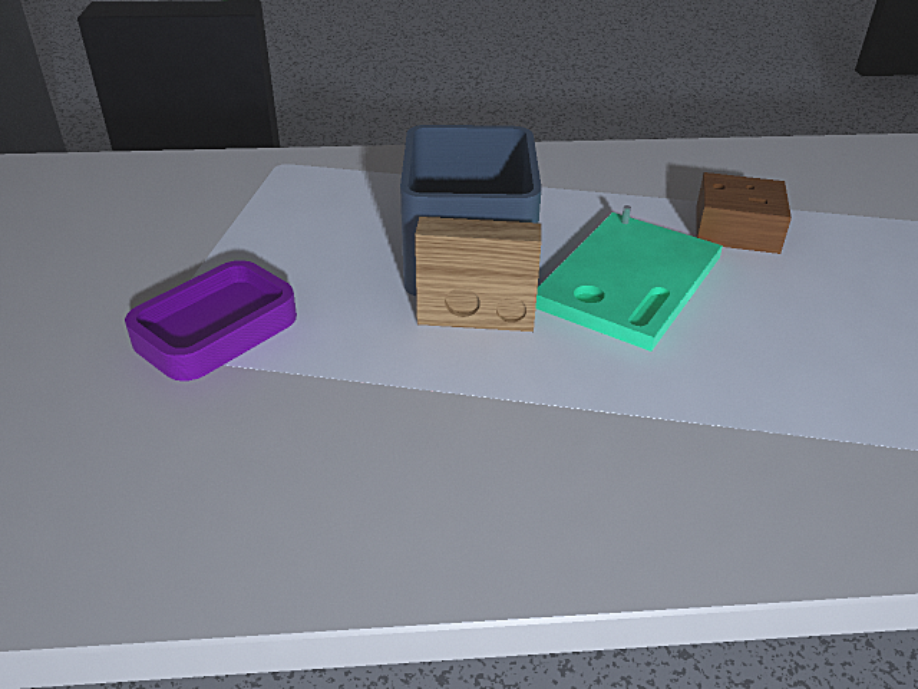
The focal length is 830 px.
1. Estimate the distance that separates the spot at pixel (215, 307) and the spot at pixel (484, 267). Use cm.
Roughly 18 centimetres.
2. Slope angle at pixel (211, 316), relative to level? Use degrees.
Roughly 0 deg.
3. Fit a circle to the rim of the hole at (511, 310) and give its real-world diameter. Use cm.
Roughly 2 centimetres.
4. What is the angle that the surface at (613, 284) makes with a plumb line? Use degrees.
Roughly 90 deg.
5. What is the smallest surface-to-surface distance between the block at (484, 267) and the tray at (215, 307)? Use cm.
Roughly 8 centimetres.
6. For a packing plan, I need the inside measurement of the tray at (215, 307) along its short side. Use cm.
Roughly 5 centimetres.
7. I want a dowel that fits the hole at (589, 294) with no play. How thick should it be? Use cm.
Roughly 2 centimetres.
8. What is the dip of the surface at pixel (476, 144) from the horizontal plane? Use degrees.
Roughly 90 deg.
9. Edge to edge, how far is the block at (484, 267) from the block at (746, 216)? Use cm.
Roughly 16 centimetres.
